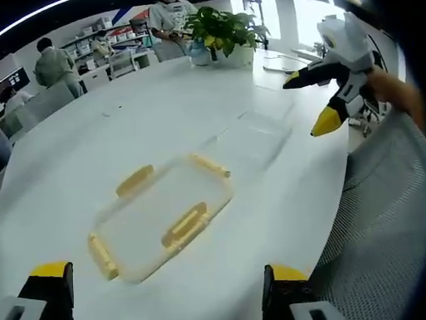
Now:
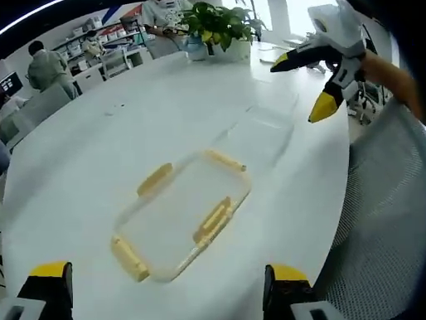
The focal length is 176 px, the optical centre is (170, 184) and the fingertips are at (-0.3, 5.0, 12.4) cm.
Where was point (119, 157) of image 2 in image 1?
[109, 157]
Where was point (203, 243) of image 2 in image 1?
[173, 248]
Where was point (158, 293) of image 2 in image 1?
[126, 294]
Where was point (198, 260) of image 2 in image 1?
[168, 265]
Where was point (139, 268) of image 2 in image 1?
[109, 266]
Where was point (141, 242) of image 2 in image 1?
[116, 241]
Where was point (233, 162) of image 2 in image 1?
[217, 168]
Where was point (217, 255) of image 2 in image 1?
[191, 260]
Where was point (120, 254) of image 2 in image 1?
[94, 251]
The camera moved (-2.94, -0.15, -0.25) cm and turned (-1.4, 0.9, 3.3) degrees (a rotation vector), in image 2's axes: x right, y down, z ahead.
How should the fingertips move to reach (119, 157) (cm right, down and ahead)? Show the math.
Match in image 1: (109, 157)
Lens distortion: too large to triangulate
Estimated depth ~ 31.9 cm
Right of the camera ~ -9.6 cm
Down from the camera ~ -5.0 cm
From the fingertips = (right, down, depth) - fingertips = (-9.6, -5.0, 31.9) - (-0.3, 5.0, 12.4) = (-9.3, -10.0, 19.5) cm
If I closed now, would that point be between the fingertips? no
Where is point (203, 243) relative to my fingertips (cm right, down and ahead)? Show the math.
Match in image 1: (173, 248)
Lens distortion: small
With the camera's turn undone = (173, 248) rotated by (1.4, -0.9, -3.3) degrees = (174, 243)
Shift in x = 174 - 203 = -29 px
Pixels from centre = 174 - 170 = 4 px
Depth = (focal length * move right - pixels from centre * move ahead) / shift = (176 * (-2.94) - 4 * (-0.25)) / (-29) = (-517.44 - (-1)) / (-29) = -516.44 / (-29) = 17.8 cm
Right of the camera ~ 3.5 cm
Down from the camera ~ 6.3 cm
From the fingertips = (right, down, depth) - fingertips = (3.5, 6.3, 17.8) - (-0.3, 5.0, 12.4) = (3.8, 1.3, 5.4) cm
If I closed now, would that point be between the fingertips? no
